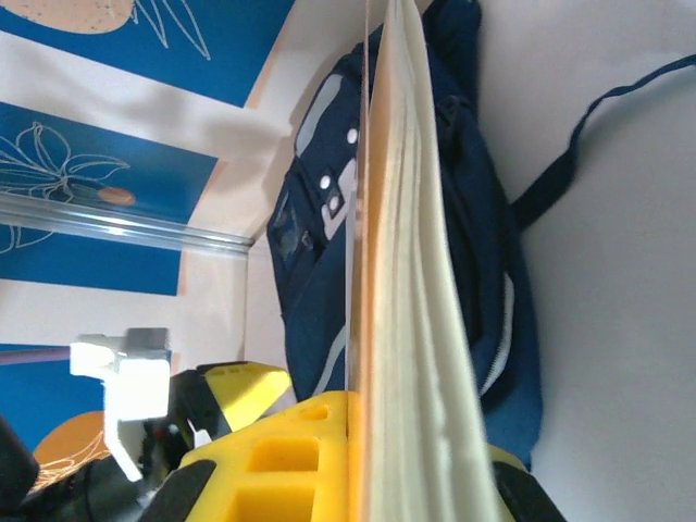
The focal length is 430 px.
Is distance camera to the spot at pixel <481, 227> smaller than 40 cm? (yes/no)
Yes
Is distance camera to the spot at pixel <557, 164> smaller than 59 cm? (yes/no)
Yes
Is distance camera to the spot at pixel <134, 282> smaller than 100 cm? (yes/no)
Yes
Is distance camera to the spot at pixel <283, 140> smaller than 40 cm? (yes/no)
No
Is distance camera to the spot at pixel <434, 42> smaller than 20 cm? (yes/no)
No
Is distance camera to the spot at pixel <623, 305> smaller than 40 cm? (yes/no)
Yes
